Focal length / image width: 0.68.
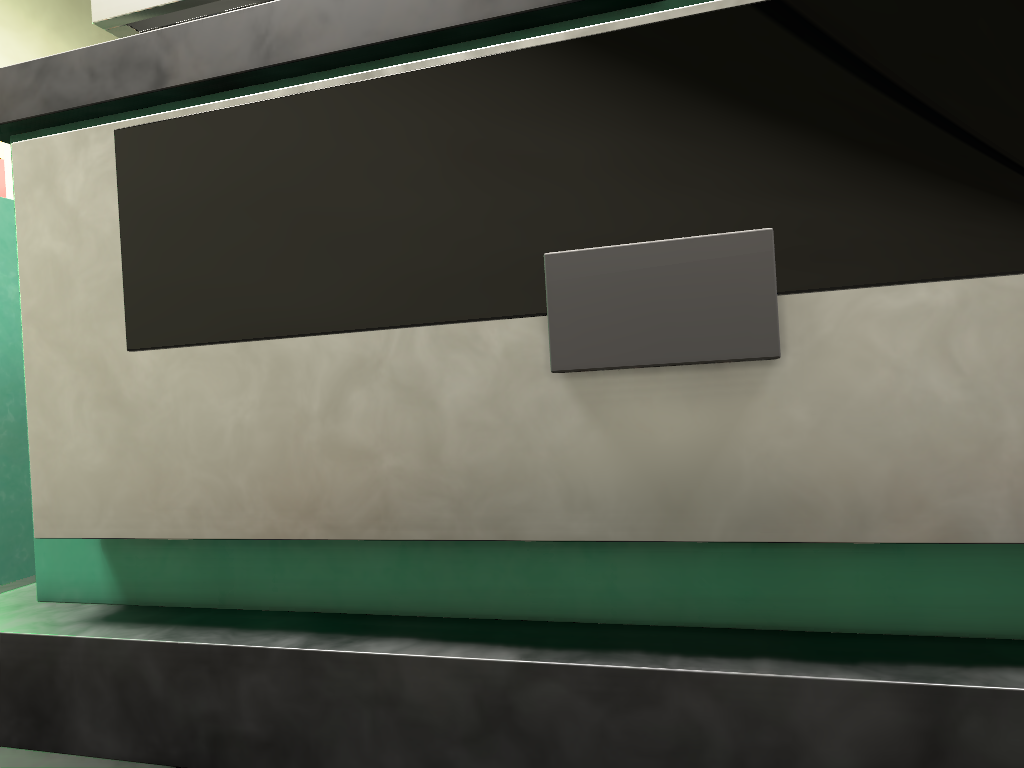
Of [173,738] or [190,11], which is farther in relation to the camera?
[190,11]

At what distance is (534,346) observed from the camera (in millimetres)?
628

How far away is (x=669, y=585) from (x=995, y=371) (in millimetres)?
329

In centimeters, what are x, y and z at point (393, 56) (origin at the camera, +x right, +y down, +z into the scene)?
(-12.7, -35.0, 75.0)

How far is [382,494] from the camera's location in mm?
672

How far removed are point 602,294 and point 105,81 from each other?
664mm

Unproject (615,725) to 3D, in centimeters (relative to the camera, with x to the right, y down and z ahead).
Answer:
(8.7, 28.8, 59.3)

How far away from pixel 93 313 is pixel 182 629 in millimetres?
357

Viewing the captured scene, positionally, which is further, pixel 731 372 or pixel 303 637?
pixel 303 637

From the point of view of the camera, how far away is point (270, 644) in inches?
27.32

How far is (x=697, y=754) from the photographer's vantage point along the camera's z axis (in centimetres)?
57.4

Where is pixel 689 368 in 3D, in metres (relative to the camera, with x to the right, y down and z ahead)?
(0.149, -0.013, 0.590)

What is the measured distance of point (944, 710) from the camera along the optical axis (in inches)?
20.60

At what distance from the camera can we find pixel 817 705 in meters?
0.55

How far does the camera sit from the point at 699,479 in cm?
58.9

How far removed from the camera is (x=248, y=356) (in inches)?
28.01

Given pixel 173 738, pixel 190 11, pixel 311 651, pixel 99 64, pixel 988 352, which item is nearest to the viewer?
pixel 988 352

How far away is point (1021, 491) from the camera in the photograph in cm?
52.4

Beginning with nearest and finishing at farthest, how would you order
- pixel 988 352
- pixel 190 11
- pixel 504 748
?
1. pixel 988 352
2. pixel 504 748
3. pixel 190 11

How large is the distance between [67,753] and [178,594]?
0.19 m

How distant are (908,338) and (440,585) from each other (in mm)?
498

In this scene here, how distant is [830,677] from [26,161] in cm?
95.8

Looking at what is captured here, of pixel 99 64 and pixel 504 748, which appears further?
pixel 99 64
